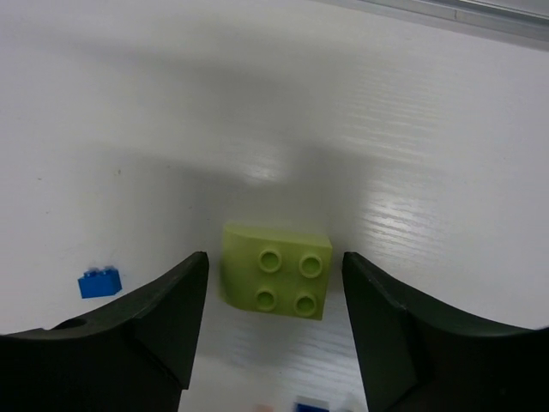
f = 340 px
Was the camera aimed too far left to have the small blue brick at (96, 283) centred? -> no
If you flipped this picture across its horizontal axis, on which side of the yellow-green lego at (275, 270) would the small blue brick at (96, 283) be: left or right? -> left
